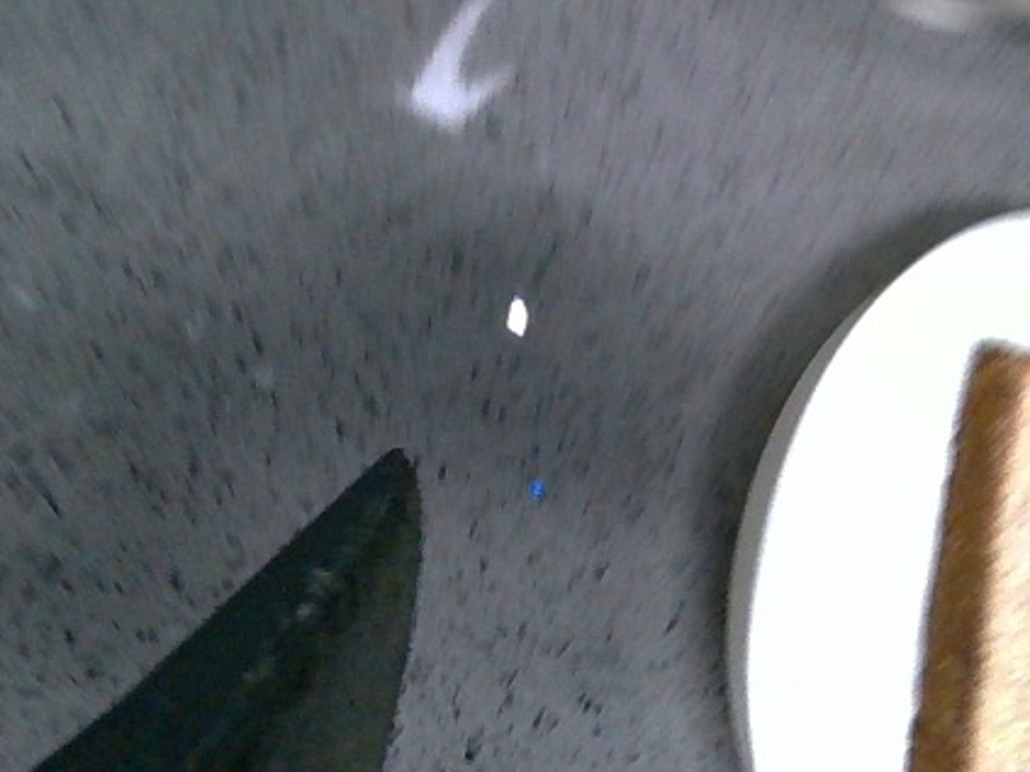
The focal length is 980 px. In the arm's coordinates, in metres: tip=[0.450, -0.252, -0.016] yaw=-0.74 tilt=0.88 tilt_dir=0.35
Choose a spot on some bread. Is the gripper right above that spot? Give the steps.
Bread: pixel (1011, 751)
Spot straight below the gripper: (452, 496)
Offset right in the picture: about 0.117 m
Offset up in the picture: about -0.050 m
Picture right, in the arm's axes = (cos(yaw), sin(yaw)) = (cos(-0.74), sin(-0.74)) = (0.738, -0.674)
Picture up, in the arm's axes = (-sin(yaw), cos(yaw)) = (0.674, 0.738)
Move = offset right * picture right + offset up * picture up = 0.117 * (0.738, -0.674) + (-0.050) * (0.674, 0.738) = (0.053, -0.116) m
Target = tip + move = (0.450, -0.252) + (0.053, -0.116) = (0.503, -0.368) m
Distance to move = sqrt(0.053^2 + (-0.116)^2) = 0.128 m
Lined up (within 0.02 m)? 0.128 >= 0.02, so no
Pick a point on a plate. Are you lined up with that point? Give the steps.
Plate: pixel (833, 558)
Spot straight below the gripper: (452, 496)
Offset right in the picture: about 0.080 m
Offset up in the picture: about -0.011 m
Picture right, in the arm's axes = (cos(yaw), sin(yaw)) = (cos(-0.74), sin(-0.74)) = (0.738, -0.674)
Picture up, in the arm's axes = (-sin(yaw), cos(yaw)) = (0.674, 0.738)
Move = offset right * picture right + offset up * picture up = 0.080 * (0.738, -0.674) + (-0.011) * (0.674, 0.738) = (0.052, -0.062) m
Target = tip + move = (0.450, -0.252) + (0.052, -0.062) = (0.502, -0.314) m
Distance to move = sqrt(0.052^2 + (-0.062)^2) = 0.081 m
Lined up (within 0.02 m)? 0.081 >= 0.02, so no
